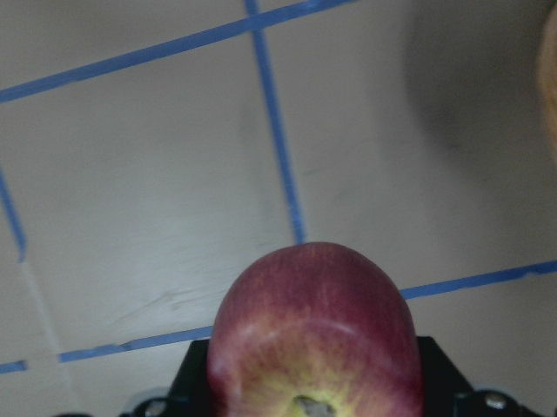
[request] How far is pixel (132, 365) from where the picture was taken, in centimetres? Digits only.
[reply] 37.6
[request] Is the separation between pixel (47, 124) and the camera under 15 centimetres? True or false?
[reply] false
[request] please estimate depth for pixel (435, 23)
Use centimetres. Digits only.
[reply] 28.9
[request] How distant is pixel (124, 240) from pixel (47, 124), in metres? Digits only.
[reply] 0.112
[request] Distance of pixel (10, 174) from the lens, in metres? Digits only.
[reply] 0.341
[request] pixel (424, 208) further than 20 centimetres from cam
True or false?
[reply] true
